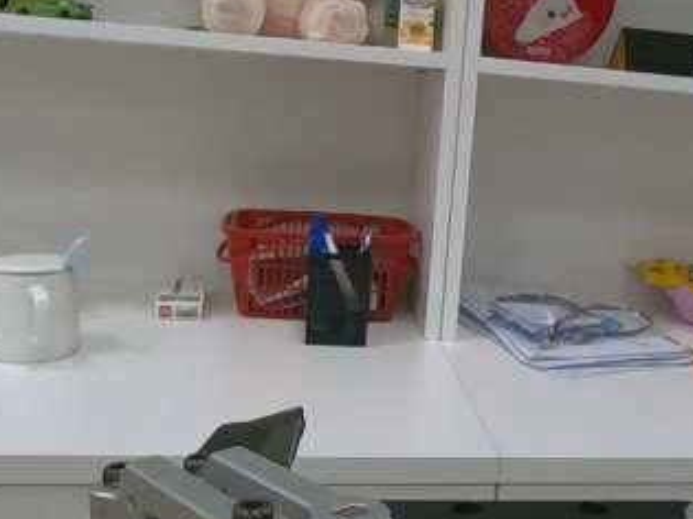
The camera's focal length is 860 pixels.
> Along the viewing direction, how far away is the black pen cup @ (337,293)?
1.000 metres
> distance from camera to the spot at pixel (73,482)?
0.714 metres
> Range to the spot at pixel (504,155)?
1.252 metres
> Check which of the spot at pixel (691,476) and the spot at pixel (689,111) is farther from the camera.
the spot at pixel (689,111)
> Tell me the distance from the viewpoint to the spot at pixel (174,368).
0.914 metres
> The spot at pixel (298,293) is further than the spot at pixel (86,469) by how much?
0.393 metres
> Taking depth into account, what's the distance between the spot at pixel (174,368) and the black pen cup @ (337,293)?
0.199 metres
